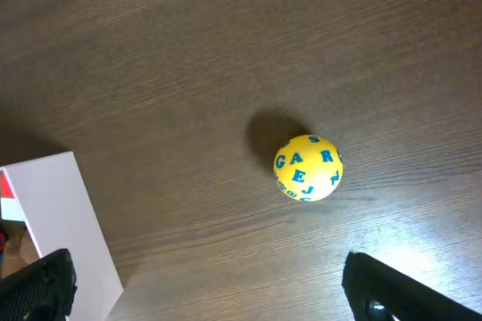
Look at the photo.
For the next grasp on the ball, shift left or shift right? right
